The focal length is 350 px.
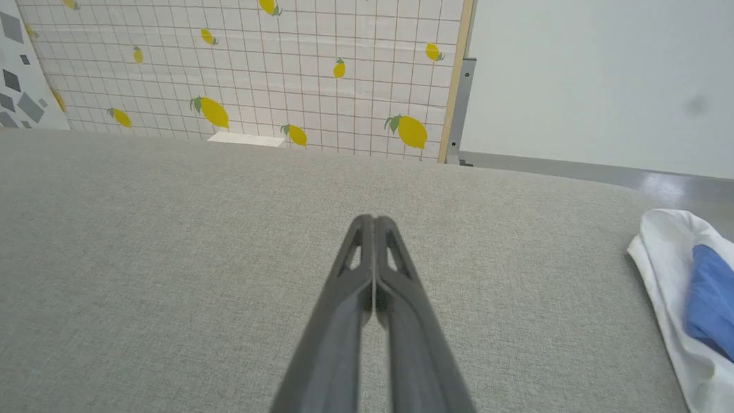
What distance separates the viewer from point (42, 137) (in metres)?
0.508

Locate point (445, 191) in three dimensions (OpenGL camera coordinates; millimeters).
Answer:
(92, 17, -405)

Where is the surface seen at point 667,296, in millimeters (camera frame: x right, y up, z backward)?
(240, -72, -275)

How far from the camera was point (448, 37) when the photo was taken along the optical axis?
0.809m

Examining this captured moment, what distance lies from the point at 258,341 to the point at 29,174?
39.7 cm

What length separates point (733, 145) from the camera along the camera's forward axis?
1.000 meters

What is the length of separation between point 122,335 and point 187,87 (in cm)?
94.8

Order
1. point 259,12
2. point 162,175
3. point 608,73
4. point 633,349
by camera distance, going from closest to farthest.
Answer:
point 633,349 < point 162,175 < point 259,12 < point 608,73

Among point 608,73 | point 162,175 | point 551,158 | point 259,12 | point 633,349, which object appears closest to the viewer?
point 633,349

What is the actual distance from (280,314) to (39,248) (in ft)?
0.777

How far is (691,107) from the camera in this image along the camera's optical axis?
96.3cm

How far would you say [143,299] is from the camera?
0.846ft

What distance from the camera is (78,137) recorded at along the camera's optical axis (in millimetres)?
514

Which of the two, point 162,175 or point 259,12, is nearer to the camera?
point 162,175

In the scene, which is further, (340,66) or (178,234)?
(340,66)

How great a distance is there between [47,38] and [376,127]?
3.408 feet

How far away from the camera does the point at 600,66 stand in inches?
37.09

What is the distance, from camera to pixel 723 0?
0.807 meters

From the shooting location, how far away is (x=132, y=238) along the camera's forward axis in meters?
0.309

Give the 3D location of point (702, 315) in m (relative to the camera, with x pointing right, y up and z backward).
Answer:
(0.235, -0.076, -0.239)

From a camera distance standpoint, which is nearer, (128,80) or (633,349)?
(633,349)

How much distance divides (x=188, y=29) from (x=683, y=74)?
1.355 metres

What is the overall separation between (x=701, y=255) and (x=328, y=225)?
1.036 feet
